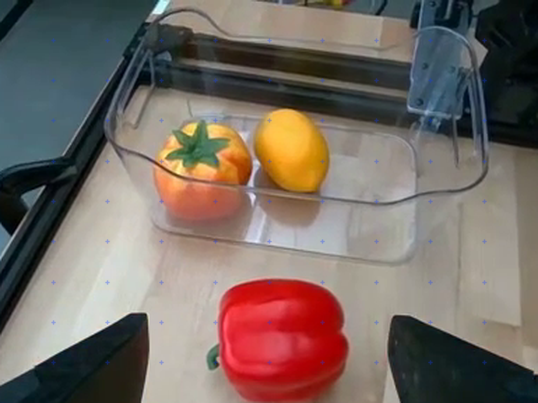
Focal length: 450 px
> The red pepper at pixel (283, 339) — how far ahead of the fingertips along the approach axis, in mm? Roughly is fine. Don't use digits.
One hundred thirty-five millimetres.
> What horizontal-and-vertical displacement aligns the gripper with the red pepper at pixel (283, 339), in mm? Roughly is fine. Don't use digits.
Nineteen millimetres to the right; eighty-one millimetres down.
